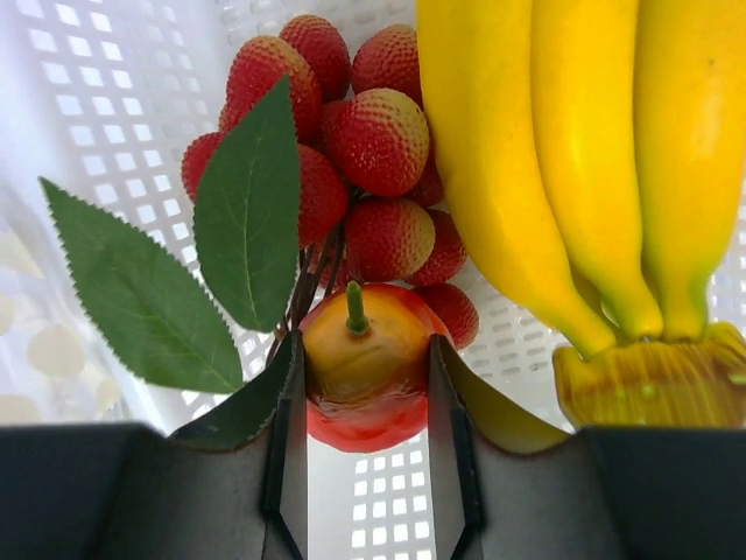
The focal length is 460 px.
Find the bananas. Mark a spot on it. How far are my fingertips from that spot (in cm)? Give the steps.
Where the fingertips would meet: at (372, 344), depth ≈ 14.9 cm
Bananas: at (560, 163), depth ≈ 16.2 cm
Ahead = object depth − fingertip depth = 16.2 − 14.9 = 1.3 cm
Right of the fingertips ≈ 6.7 cm
Down from the fingertips ≈ -6.2 cm
Straight-line distance = √(ahead² + right² + down²) = √(1.3² + 6.7² + (-6.2)²) = 9.2 cm
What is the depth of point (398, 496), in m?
0.231
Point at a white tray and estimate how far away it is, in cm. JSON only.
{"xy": [106, 70], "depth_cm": 16.9}
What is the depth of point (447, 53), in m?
0.149
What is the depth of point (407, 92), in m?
0.177
